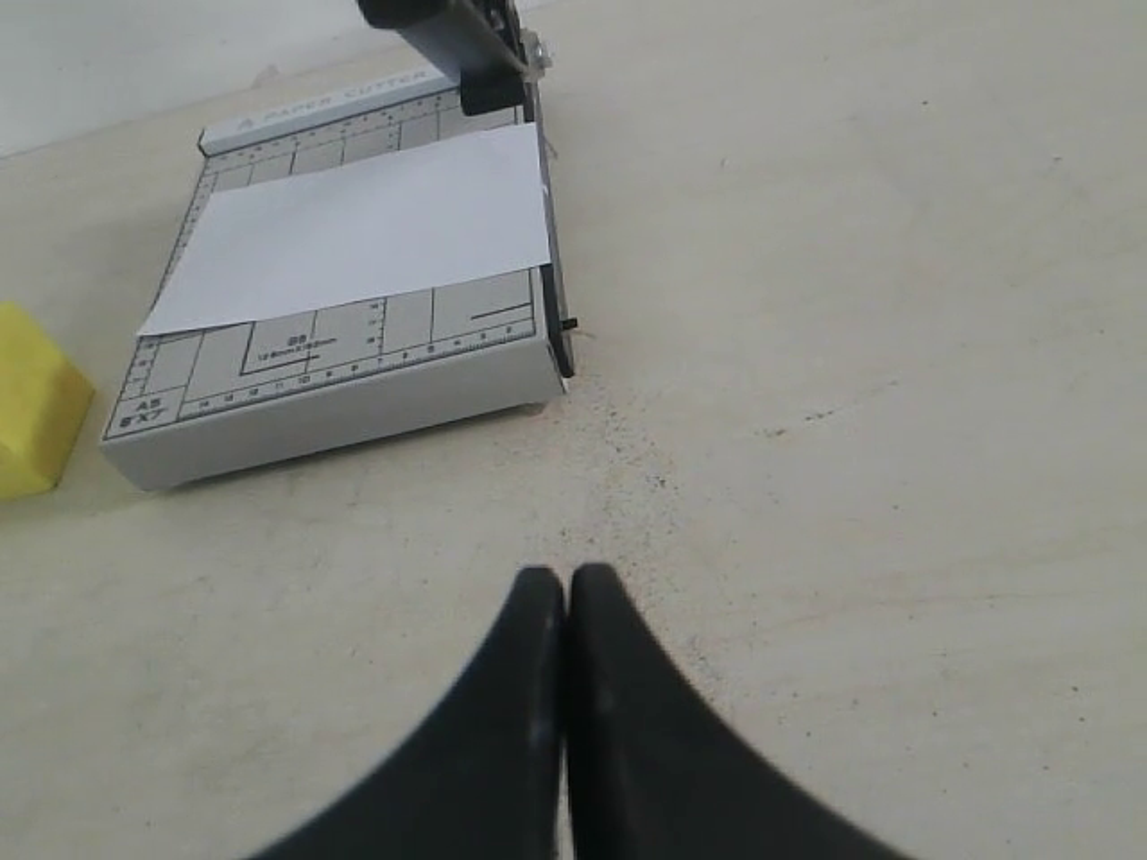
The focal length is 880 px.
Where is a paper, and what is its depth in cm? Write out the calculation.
Pixel: (443, 214)
Endpoints: (178, 265), (543, 192)
Span in the image = √((543 − 178)² + (265 − 192)²) = 372 px
True span ≈ 17.4 cm
Depth = focal length × true span ÷ span in the image = 880 × 17.4 ÷ 372 = 41.2 cm
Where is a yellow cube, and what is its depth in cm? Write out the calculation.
Pixel: (45, 395)
Endpoints: (46, 334), (46, 490)
Span in the image = 490 − 334 = 156 px
True span ≈ 7.1 cm
Depth = focal length × true span ÷ span in the image = 880 × 7.1 ÷ 156 = 40.1 cm
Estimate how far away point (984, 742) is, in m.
0.23
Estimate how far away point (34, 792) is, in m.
0.29
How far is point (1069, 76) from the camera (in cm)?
39.8
